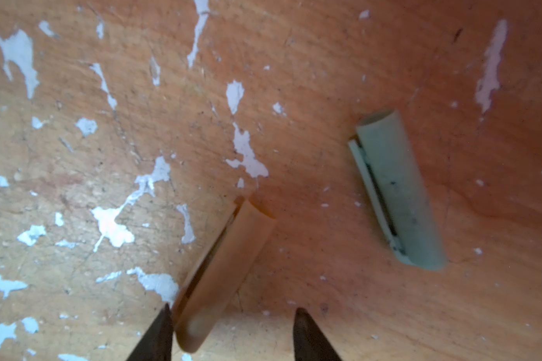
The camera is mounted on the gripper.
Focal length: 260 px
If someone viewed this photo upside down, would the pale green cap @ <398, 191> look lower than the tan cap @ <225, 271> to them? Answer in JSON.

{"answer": "yes"}

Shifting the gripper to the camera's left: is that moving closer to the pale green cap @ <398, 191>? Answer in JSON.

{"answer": "no"}

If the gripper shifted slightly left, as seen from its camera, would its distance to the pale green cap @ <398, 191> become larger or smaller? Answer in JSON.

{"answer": "larger"}

